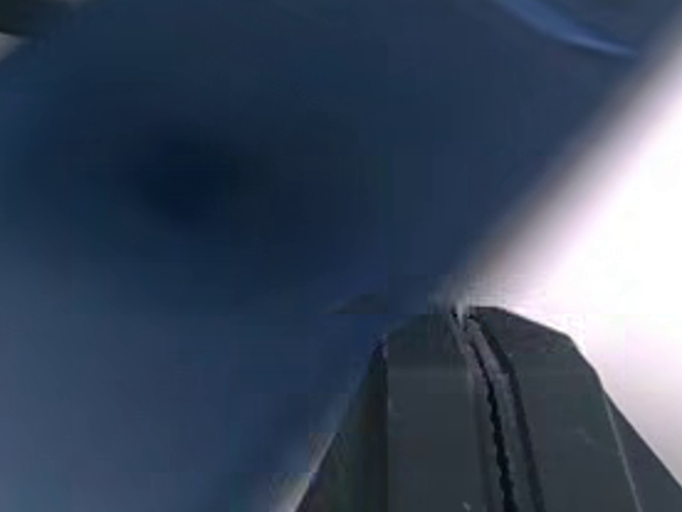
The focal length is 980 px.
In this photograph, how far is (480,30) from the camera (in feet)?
0.46

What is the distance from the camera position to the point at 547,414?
0.07m

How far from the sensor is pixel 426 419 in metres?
0.07

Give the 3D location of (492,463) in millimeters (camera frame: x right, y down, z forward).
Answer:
(11, 15, 69)

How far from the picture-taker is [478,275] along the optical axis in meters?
0.12

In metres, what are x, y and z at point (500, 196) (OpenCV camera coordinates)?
(0.021, -0.008, 0.125)

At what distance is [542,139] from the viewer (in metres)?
0.13

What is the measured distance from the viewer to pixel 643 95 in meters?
0.14

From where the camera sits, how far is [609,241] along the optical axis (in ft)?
0.43

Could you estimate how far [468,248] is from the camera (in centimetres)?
11.9

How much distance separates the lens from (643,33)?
0.466 ft
